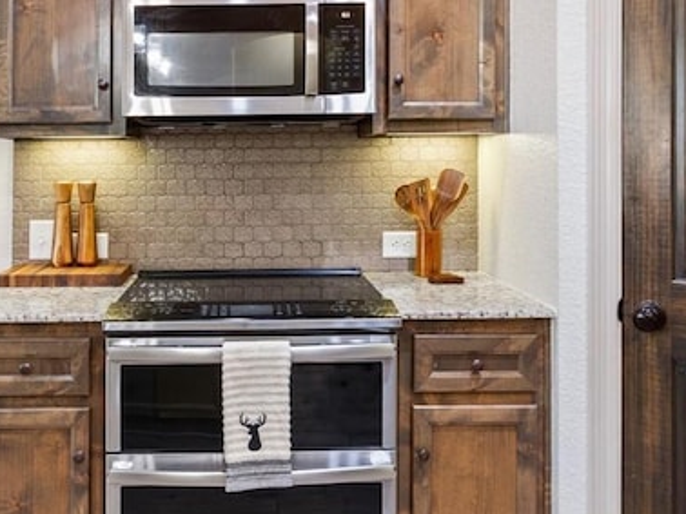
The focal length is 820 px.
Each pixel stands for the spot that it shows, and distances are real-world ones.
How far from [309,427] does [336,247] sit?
839mm

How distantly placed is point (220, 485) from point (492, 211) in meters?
1.22

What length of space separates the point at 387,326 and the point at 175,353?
0.53 m

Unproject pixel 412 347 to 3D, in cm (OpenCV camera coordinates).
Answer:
(18, 23, 210)

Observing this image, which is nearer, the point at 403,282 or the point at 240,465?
the point at 240,465

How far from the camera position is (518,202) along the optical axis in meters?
2.37

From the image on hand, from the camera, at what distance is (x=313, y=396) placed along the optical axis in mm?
2049

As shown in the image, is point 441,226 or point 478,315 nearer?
point 478,315

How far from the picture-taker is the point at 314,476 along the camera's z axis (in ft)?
6.66

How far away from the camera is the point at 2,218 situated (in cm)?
264

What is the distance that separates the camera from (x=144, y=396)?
79.3 inches

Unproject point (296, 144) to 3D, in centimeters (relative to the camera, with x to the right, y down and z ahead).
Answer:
(-16, -38, 274)

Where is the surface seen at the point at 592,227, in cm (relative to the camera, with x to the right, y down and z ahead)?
(60, -7, 199)

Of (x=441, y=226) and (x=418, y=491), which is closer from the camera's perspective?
(x=418, y=491)

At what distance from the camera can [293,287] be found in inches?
97.0

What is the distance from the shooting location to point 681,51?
1.86 m

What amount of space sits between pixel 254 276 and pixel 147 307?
2.02ft

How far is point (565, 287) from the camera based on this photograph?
206 centimetres

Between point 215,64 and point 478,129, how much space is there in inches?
31.1

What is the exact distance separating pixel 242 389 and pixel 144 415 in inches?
10.1

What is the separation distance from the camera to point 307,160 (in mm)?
2740
